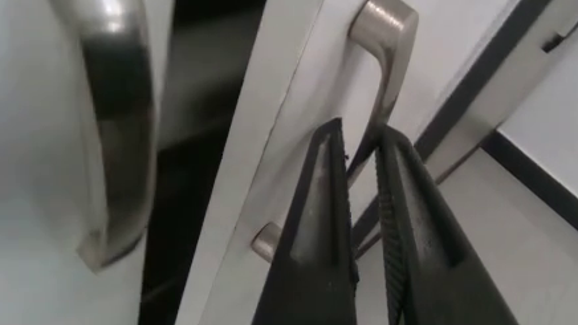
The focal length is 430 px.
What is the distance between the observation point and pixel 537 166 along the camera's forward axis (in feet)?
3.321

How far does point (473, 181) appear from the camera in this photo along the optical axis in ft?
3.377

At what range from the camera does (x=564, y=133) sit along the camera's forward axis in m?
0.943

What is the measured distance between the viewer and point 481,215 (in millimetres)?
973

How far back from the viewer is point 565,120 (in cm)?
92.8

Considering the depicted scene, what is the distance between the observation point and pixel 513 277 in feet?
2.952

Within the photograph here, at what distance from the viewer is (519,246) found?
953 millimetres

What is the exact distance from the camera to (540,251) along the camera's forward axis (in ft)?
3.158
